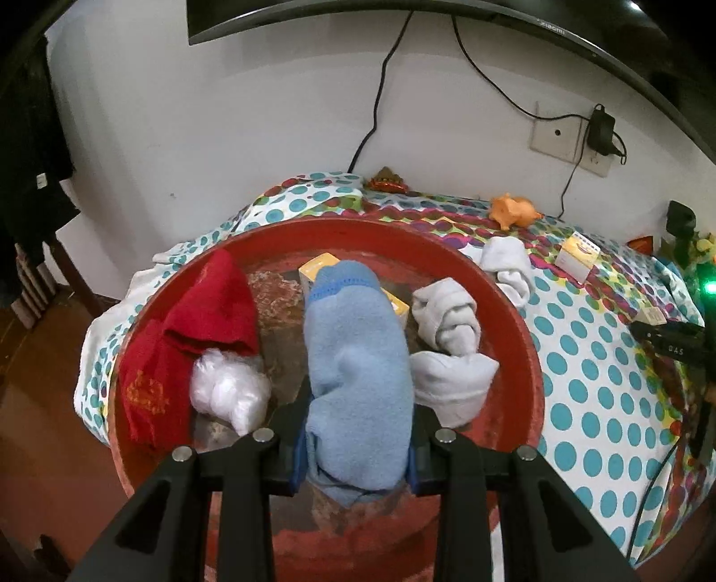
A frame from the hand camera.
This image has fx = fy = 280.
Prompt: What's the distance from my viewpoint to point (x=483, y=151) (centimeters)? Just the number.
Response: 34.2

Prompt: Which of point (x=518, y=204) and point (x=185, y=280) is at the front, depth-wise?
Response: point (x=185, y=280)

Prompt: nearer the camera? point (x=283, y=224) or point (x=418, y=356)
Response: point (x=418, y=356)

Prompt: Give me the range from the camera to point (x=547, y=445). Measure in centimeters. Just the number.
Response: 14.5

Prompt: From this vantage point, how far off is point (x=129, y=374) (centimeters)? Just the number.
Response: 13.3

